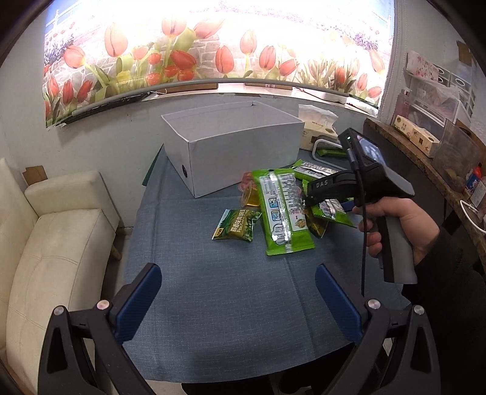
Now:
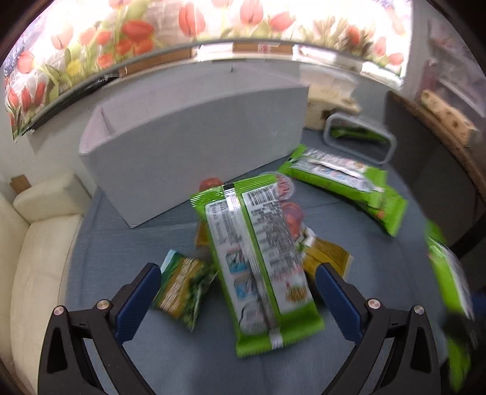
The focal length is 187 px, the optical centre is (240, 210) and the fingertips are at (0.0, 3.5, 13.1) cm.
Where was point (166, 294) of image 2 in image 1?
[232, 225]
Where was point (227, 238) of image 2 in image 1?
[269, 191]
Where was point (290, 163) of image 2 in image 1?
[292, 168]
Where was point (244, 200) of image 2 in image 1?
[278, 177]
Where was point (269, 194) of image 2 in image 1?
[290, 176]
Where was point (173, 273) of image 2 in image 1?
[233, 217]
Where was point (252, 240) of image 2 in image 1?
[281, 194]
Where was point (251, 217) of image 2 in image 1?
[281, 184]
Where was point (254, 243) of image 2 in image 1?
[282, 196]
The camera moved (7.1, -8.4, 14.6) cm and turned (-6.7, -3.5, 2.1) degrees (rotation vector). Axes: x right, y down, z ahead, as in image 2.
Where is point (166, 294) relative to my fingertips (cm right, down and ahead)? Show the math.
In image 1: (232, 225)
Lens distortion: too large to triangulate
Depth by eye ≈ 14.5 cm
Right of the camera ≈ -6.6 cm
Down from the camera ≈ 7.5 cm
From the fingertips = (right, down, depth) − fingertips = (-6.6, 7.5, 14.5) − (0.0, 3.5, 13.1) = (-6.6, 4.0, 1.4) cm
Between the fingers? no
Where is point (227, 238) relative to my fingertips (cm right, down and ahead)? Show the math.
In image 1: (269, 191)
Lens distortion: small
With the camera's turn undone = (269, 191) rotated by (6.7, 3.5, -2.1) degrees = (280, 167)
Disparity in y = 167 − 238 = -71 px
Pixels from centre = 167 − 210 = -43 px
Depth = (focal length × move down − pixels from centre × move ahead) ÷ disparity = (187 × (-8.4) − (-43) × 14.6) ÷ (-71) = (-1570.8 − (-627.8)) ÷ (-71) = -943 ÷ (-71) = 13.3 cm
Right of the camera = (x − centre x) × depth ÷ focal length = (227 − 240) × 13.3 ÷ 187 = -0.9 cm
Down from the camera = (y − centre y) × depth ÷ focal length = (238 − 210) × 13.3 ÷ 187 = 2.0 cm
From the fingertips = (right, down, depth) − fingertips = (-0.9, 2.0, 13.3) − (0.0, 3.5, 13.1) = (-0.9, -1.5, 0.2) cm
Between the fingers? maybe
